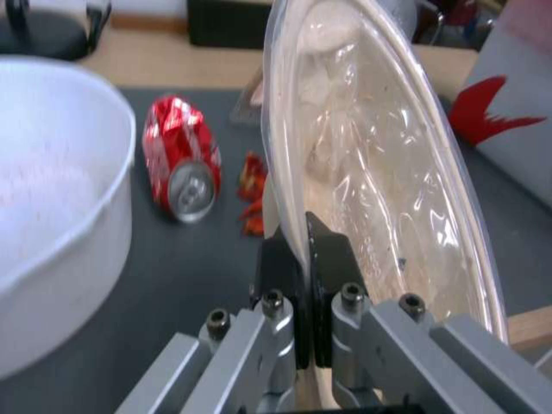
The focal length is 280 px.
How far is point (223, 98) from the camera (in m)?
0.476
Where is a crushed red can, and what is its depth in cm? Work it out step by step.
Location: (181, 148)
Edges: (146, 165), (219, 151)
Size in pixels = √((219 - 146)² + (165 - 151)²) = 74 px
Real size ≈ 8.3 cm
Distance from the camera = focal length × real size / size in pixels = 280 × 8.3 / 74 = 31.4 cm
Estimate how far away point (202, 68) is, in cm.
53.2
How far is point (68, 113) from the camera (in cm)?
29.0
